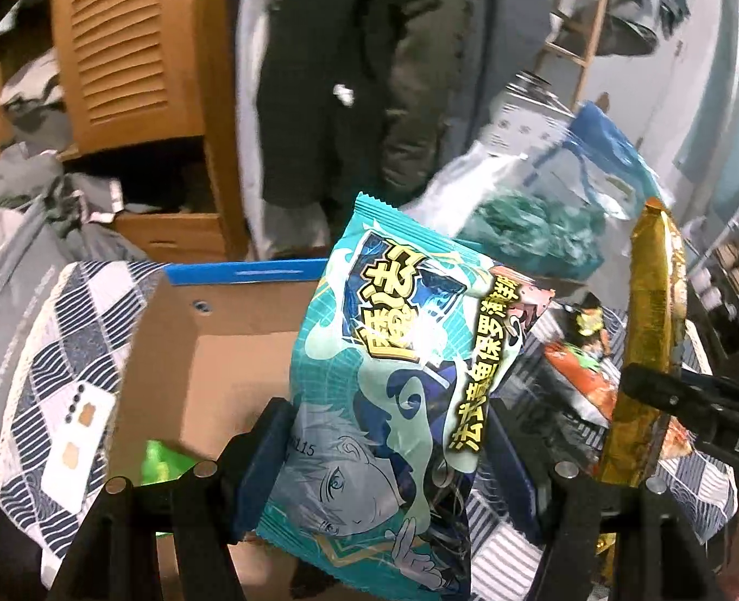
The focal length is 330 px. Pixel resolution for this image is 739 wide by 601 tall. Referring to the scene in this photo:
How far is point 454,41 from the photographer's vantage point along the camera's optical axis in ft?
1.105

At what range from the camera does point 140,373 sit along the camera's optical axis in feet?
0.738

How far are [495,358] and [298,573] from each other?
0.255 meters

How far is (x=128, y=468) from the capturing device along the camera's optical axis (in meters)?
0.176

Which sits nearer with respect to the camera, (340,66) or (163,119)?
(340,66)

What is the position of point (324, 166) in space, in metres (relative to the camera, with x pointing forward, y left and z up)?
(0.516, 0.075, 0.222)

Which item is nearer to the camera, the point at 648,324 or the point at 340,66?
the point at 648,324

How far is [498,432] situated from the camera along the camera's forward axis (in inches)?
3.70

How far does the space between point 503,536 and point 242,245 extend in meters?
0.826

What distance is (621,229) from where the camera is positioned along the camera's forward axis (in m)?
0.441

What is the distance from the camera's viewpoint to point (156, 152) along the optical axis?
688 mm

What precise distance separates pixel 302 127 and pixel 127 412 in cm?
44.4

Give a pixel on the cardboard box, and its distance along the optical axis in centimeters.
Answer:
(213, 362), 33.5 centimeters

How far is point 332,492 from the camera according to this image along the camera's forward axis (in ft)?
0.321

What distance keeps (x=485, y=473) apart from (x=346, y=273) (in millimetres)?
260

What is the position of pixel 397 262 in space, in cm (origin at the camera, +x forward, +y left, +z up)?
(12.9, -1.1, 1.5)

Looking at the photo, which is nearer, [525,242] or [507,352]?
[507,352]

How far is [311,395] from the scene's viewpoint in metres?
0.106

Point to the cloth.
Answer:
(55, 384)

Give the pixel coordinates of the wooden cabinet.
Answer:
[131, 47]
